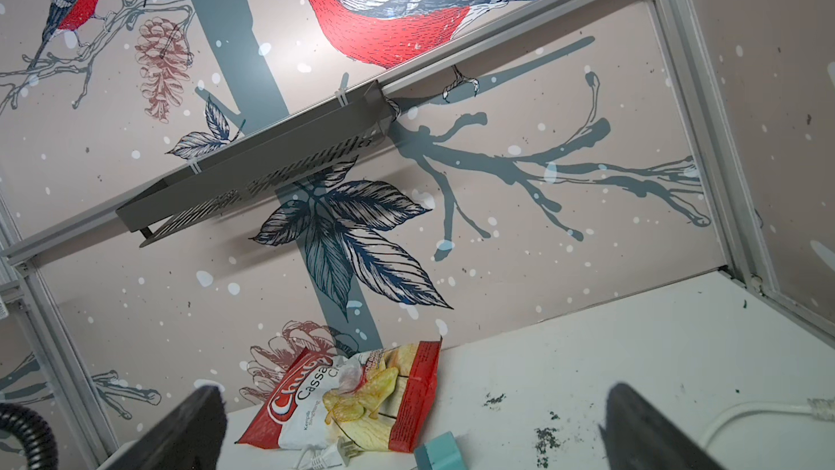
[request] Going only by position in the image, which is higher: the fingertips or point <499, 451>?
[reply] the fingertips
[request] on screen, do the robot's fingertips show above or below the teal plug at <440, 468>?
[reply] above
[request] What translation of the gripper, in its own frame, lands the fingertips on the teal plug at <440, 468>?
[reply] right: 2.9 centimetres / down: 32.2 centimetres / forward: 16.0 centimetres
